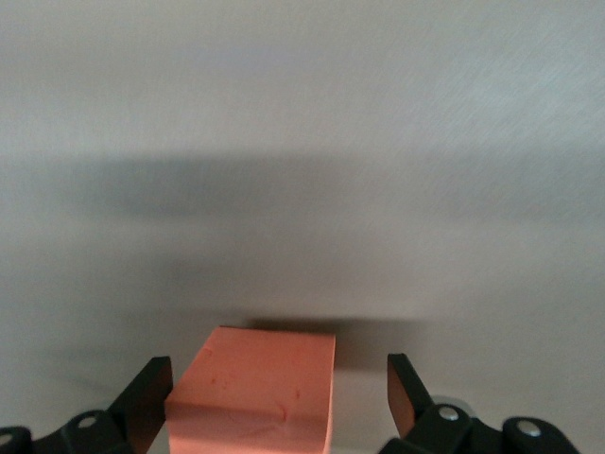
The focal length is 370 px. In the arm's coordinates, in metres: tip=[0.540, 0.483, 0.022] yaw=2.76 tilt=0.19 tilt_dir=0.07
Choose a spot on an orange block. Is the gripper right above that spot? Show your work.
Orange block: at (252, 392)
Where the gripper would land: (280, 361)
Offset right in the image ≈ -0.004 m
Offset up in the image ≈ 0.005 m (as if seen from straight overhead; perspective puts the point's pixel below the landing spot)
Image right, in the arm's axes = (cos(yaw), sin(yaw)) = (cos(2.76), sin(2.76)) = (-0.928, 0.372)
Image up, in the arm's axes = (-sin(yaw), cos(yaw)) = (-0.372, -0.928)
Move = offset right × image right + offset up × image up = -0.004 × (-0.928, 0.372) + 0.005 × (-0.372, -0.928) = (0.002, -0.006) m
Target = tip + move = (0.540, 0.483) + (0.002, -0.006) = (0.542, 0.477) m
Length of the move = √(0.002² + (-0.006)²) = 0.006 m
Lined up (within 0.02 m)? 0.006 < 0.02, so yes
